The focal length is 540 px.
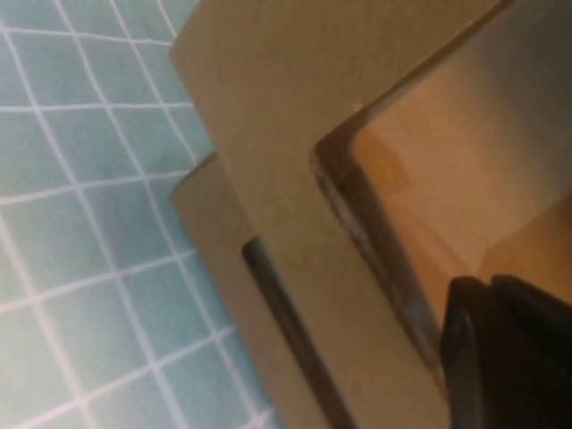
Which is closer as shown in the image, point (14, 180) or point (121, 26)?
point (14, 180)

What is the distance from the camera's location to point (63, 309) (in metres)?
0.235

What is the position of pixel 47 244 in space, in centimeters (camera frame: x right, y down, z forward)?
(-10.4, 1.0, 24.4)

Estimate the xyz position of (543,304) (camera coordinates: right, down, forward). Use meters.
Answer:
(0.047, 0.015, 0.096)

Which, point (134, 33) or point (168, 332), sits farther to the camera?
point (134, 33)

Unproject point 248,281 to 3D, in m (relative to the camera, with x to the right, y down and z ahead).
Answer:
(-0.016, 0.031, 0.276)

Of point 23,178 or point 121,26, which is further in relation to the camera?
point 121,26

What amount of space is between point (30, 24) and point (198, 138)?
10.8 cm

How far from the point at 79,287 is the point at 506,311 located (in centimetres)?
20.0

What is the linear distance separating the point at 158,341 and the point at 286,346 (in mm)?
62

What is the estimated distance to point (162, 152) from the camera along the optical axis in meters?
0.311

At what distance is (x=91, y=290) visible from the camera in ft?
0.812

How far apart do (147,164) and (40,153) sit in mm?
58

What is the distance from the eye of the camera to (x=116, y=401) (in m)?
0.233

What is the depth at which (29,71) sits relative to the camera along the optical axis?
10.88 inches

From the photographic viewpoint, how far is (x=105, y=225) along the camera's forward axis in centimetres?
26.7

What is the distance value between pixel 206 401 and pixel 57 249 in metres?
0.101

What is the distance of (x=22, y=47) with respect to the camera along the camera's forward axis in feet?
0.922

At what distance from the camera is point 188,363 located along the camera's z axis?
10.44 inches

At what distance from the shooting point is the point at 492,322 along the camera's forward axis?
0.085 meters

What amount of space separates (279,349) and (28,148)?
15.4 cm
